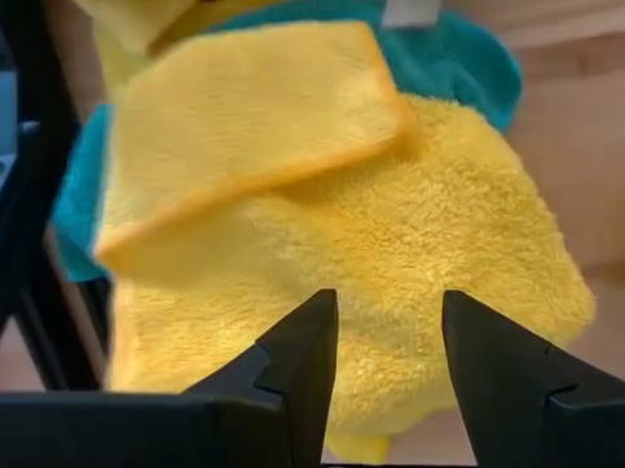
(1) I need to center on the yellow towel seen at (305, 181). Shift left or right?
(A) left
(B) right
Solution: A
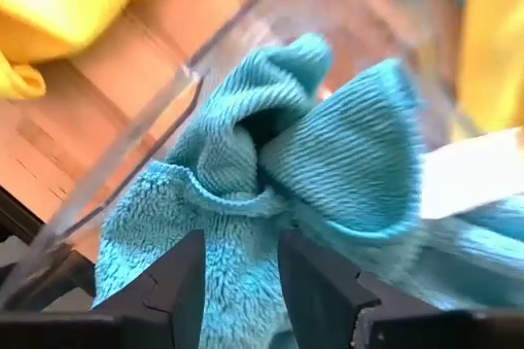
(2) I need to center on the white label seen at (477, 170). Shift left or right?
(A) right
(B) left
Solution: A
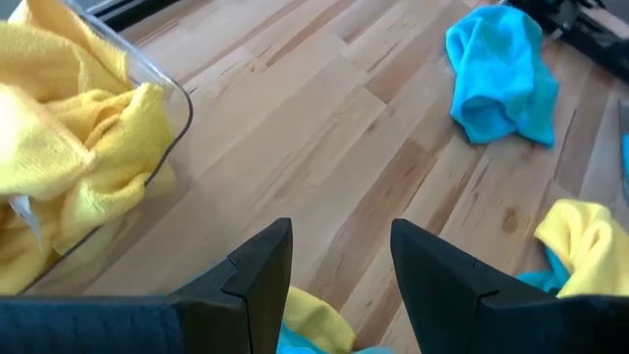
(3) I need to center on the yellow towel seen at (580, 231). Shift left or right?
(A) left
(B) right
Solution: B
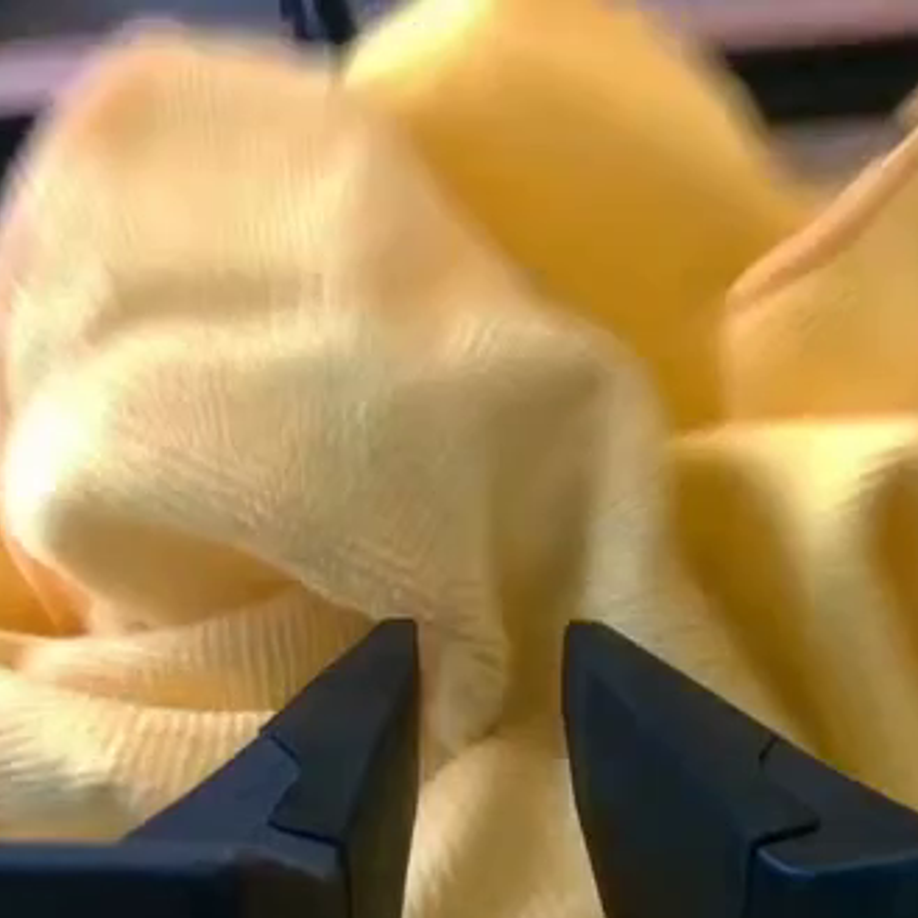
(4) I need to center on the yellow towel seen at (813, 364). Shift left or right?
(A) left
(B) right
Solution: B
